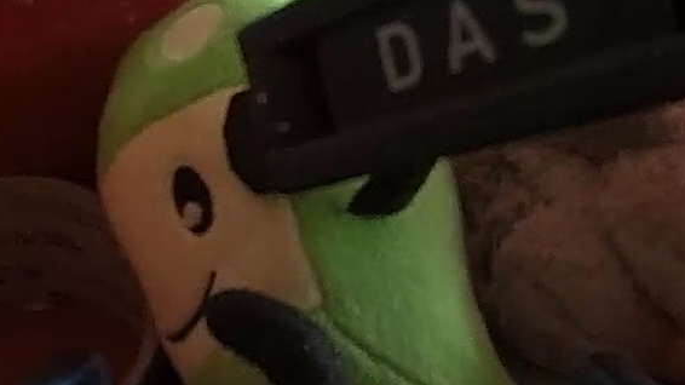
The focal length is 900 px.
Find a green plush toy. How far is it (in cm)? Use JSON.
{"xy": [326, 337], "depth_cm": 14.5}
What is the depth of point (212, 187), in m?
0.159
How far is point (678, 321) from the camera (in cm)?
16.8
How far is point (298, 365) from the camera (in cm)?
14.0
